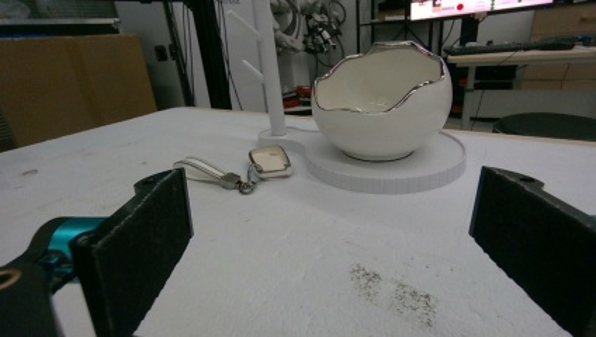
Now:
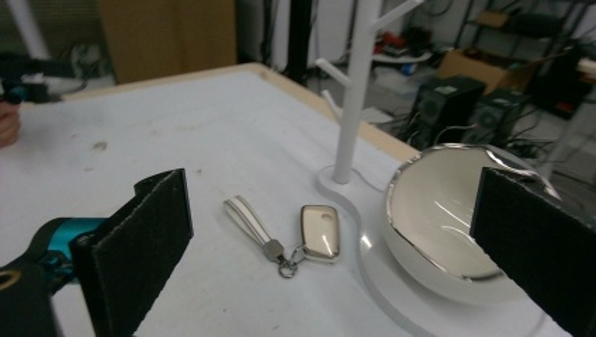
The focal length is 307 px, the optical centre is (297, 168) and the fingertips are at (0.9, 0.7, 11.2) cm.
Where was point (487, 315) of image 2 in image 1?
[425, 158]
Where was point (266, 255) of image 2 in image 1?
[225, 187]
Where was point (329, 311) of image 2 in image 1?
[293, 199]
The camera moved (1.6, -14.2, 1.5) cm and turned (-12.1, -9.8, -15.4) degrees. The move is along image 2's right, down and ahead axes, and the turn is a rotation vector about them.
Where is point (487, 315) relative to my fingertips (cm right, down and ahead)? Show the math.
Match in image 1: (425, 158)
Lens distortion: small
With the camera's turn undone = (425, 158) rotated by (12.1, 9.8, 15.4) degrees = (502, 135)
Parallax in y = 135 − 315 = -180 px
Pixels from centre = 135 − 168 = -33 px
Depth = (focal length × move down − pixels from centre × move ahead) / parallax = (307 × (-14.2) − (-33) × 1.5) / (-180) = (-4359.4 − (-49.5)) / (-180) = -4309.9 / (-180) = 23.9 cm
Right of the camera ≈ 14.9 cm
Down from the camera ≈ 11.6 cm
From the fingertips = (right, down, depth) − fingertips = (14.9, 11.6, 23.9) − (0.9, 0.7, 11.2) = (14.0, 10.9, 12.7) cm
Between the fingers? no
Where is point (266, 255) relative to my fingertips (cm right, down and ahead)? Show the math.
Match in image 1: (225, 187)
Lens distortion: small
With the camera's turn undone = (225, 187) rotated by (12.1, 9.8, 15.4) degrees = (284, 110)
Parallax in y = 110 − 255 = -145 px
Pixels from centre = 110 − 168 = -58 px
Depth = (focal length × move down − pixels from centre × move ahead) / parallax = (307 × (-14.2) − (-58) × 1.5) / (-145) = (-4359.4 − (-87)) / (-145) = -4272.4 / (-145) = 29.5 cm
Right of the camera = (x − centre x) × depth / focal length = (266 − 297) × 29.5 / 307 = -3.0 cm
Down from the camera = (y − centre y) × depth / focal length = (255 − 168) × 29.5 / 307 = 8.4 cm
From the fingertips = (right, down, depth) − fingertips = (-3.0, 8.4, 29.5) − (0.9, 0.7, 11.2) = (-3.9, 7.7, 18.3) cm
Between the fingers? no
